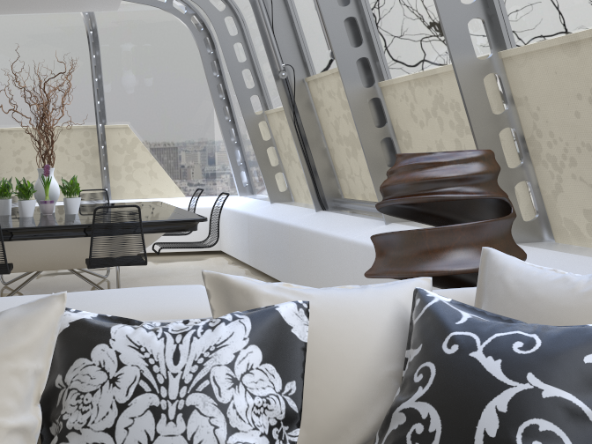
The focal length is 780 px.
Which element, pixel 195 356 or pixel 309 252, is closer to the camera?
pixel 195 356

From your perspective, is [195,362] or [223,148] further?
[223,148]

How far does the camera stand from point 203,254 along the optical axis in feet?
33.3

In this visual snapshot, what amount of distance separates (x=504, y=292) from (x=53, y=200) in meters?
5.96

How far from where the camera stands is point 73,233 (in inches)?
237

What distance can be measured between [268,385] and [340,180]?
5.45 meters

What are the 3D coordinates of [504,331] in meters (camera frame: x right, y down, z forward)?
(0.41, 0.22, 1.59)

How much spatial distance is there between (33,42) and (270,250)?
441 centimetres

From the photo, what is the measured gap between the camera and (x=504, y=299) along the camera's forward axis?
6.25ft

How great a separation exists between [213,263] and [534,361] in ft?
25.7

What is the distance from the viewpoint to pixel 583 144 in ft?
12.1

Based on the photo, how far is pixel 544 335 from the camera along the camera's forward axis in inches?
60.9

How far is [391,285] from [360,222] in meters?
4.09

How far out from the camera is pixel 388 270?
126 inches

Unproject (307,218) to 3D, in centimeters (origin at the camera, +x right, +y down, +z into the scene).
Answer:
(10, -4, 698)

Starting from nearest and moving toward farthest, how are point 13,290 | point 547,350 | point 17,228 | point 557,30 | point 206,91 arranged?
point 547,350
point 557,30
point 17,228
point 13,290
point 206,91

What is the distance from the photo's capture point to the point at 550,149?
394cm

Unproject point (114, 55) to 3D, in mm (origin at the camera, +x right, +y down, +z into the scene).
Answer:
(-2309, -2129, 9774)

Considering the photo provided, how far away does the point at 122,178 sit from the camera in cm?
1030

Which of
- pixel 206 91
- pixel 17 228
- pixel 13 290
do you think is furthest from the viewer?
pixel 206 91

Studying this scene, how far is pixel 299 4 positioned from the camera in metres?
6.58

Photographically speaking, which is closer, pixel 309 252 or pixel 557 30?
pixel 557 30

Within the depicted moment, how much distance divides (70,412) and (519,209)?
315cm
